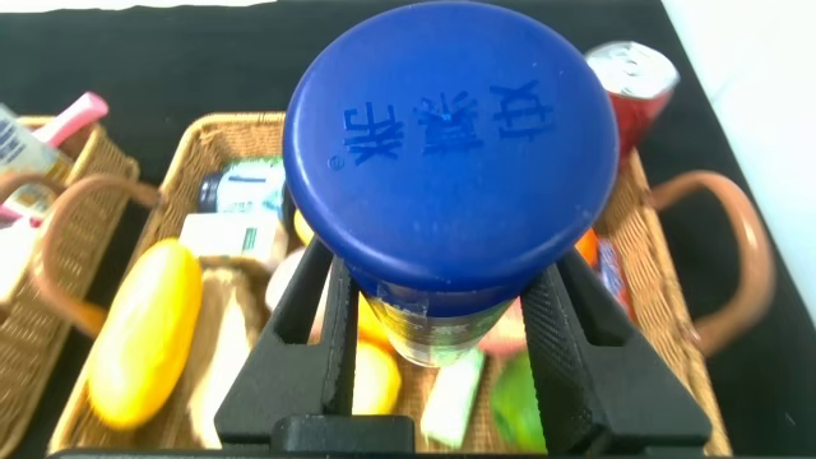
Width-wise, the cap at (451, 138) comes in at 5.4 centimeters.
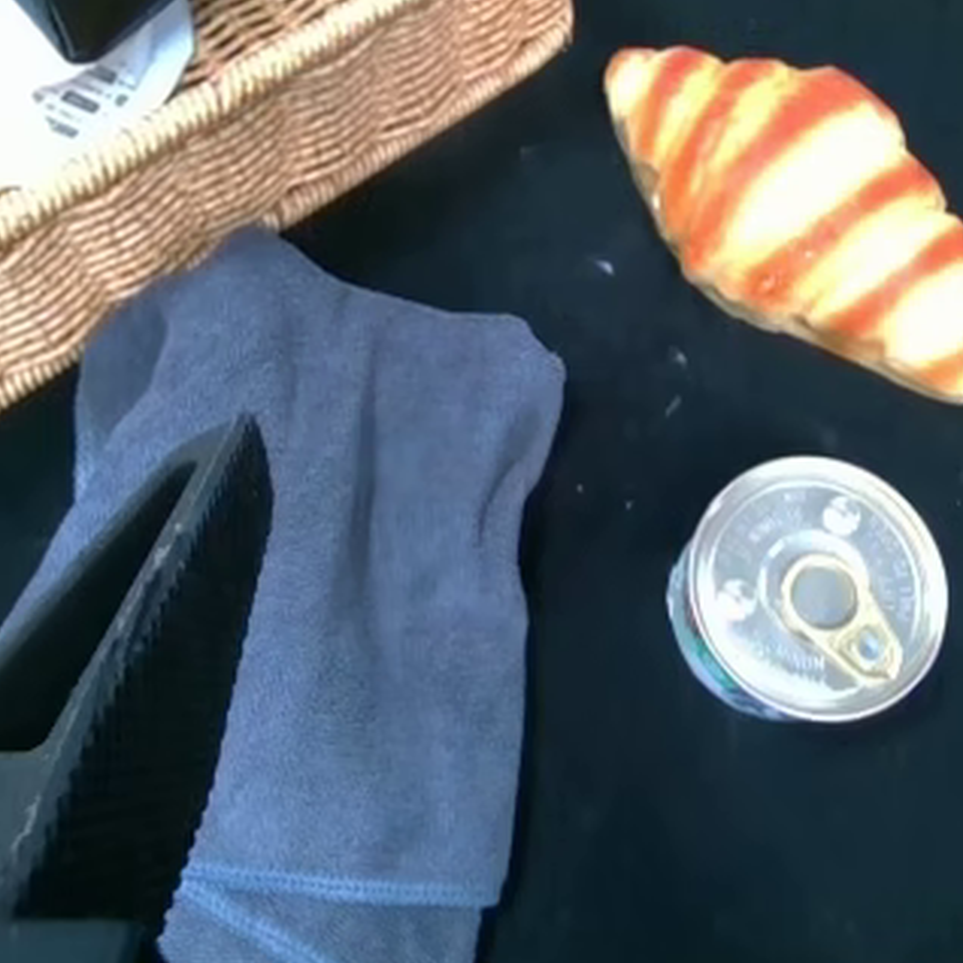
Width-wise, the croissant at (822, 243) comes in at 7.1 centimeters.
